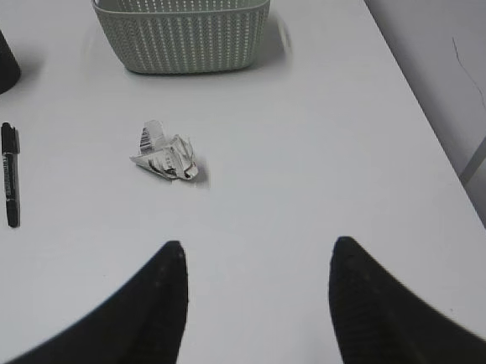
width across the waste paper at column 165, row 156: 46 mm
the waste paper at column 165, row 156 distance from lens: 419 mm
